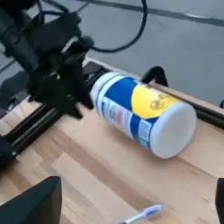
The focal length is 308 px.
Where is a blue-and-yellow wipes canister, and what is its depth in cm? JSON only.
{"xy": [147, 112], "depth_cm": 54.1}
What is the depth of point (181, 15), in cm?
256.9
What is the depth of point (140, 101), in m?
0.561
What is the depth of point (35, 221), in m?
0.079
